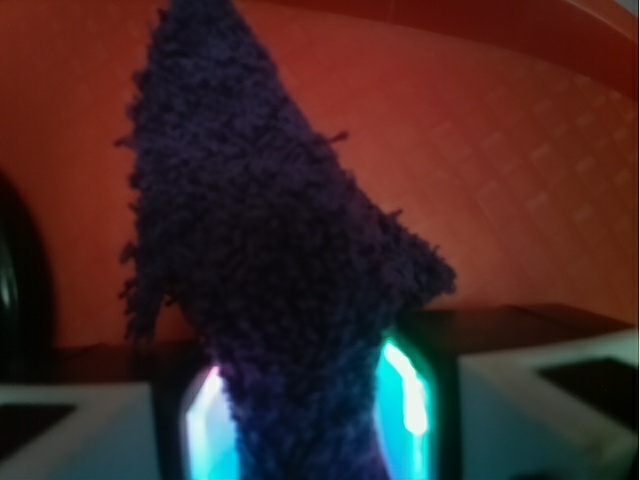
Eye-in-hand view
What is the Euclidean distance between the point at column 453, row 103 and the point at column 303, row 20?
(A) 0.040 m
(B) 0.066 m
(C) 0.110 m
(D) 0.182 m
A
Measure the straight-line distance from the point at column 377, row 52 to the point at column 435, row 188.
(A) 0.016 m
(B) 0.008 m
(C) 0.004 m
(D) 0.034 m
D
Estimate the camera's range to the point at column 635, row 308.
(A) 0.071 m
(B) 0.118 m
A
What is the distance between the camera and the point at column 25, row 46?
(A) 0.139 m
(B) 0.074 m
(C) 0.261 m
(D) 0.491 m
B
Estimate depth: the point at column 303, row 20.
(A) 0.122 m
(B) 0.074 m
B
